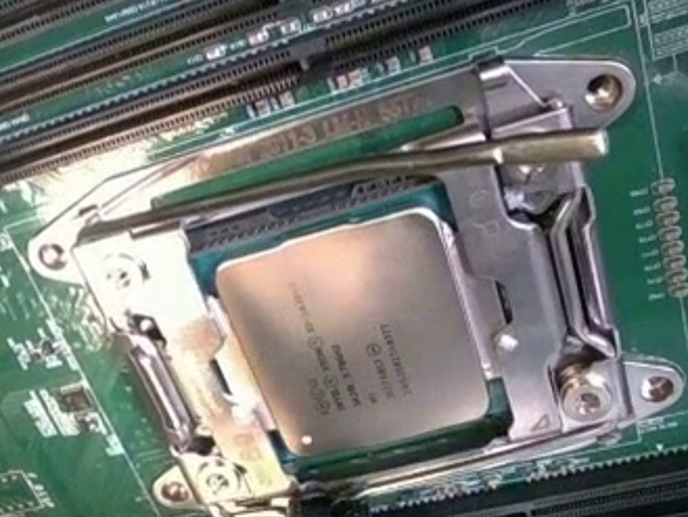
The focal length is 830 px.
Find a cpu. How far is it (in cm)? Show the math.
Pixel: (360, 329)
Edge pixels: (243, 352), (466, 287)
Size in the image = √((466 - 243)² + (352 - 287)²) = 232 px
Physical size ≈ 3.9 cm
Distance = focal length · physical size / size in the image = 830 · 3.9 / 232 = 14.0 cm
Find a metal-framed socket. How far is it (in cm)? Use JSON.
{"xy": [546, 260], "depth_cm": 13.2}
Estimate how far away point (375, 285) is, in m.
0.135
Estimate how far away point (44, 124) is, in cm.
13.4
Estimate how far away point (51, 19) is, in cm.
12.5
